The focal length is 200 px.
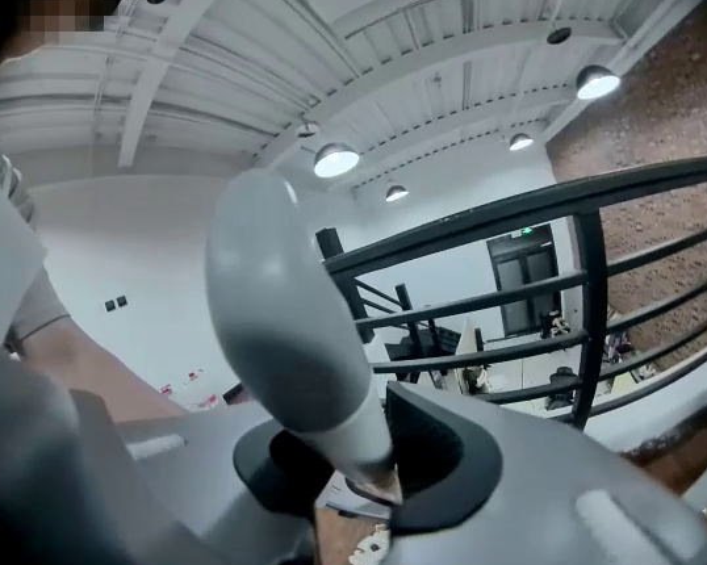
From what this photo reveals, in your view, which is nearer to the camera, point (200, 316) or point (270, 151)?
point (200, 316)

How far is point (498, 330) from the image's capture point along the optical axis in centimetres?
518.7

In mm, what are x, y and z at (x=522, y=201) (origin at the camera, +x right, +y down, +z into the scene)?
(370, -182, 331)

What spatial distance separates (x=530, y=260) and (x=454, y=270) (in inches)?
95.98

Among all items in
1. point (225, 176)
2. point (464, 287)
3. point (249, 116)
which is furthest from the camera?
point (464, 287)

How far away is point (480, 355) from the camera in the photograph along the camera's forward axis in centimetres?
49.3

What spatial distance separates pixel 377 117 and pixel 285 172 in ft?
6.25

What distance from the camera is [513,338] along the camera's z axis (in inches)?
195.47

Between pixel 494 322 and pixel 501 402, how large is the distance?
6.17 m

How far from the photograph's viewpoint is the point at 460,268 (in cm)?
509.7

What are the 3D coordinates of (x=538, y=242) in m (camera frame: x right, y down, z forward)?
(5.236, -1.169, 4.235)

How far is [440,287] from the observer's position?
17.773ft

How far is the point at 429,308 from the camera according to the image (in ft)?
1.74

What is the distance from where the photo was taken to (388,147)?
3.58m

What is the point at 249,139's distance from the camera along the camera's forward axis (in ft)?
7.54

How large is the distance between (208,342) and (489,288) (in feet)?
20.65

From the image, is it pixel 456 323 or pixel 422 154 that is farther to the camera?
pixel 456 323

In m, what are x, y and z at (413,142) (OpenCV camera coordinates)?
(1.132, -2.790, 3.338)

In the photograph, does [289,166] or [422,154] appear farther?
[422,154]

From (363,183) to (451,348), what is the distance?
5.37 metres

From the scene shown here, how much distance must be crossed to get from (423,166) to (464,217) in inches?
222.42

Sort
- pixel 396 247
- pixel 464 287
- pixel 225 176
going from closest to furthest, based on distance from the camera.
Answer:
pixel 396 247, pixel 225 176, pixel 464 287

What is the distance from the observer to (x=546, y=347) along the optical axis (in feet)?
1.27
